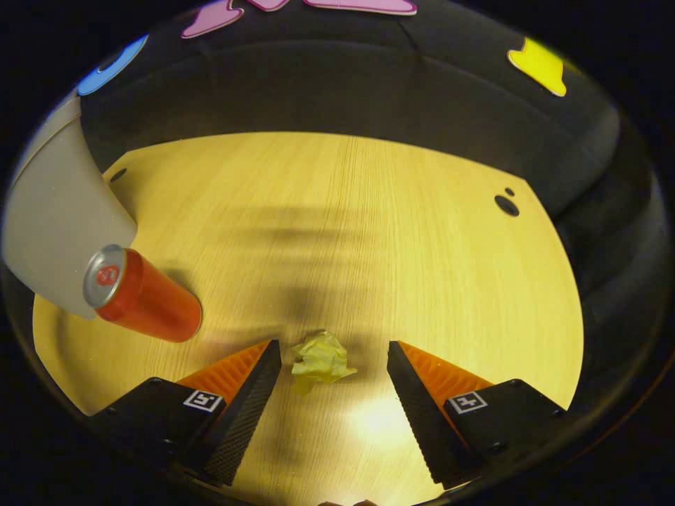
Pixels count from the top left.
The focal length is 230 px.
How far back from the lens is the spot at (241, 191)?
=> Approximately 0.268 m
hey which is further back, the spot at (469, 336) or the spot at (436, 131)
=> The spot at (436, 131)
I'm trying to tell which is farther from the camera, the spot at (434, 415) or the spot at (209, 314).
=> The spot at (209, 314)
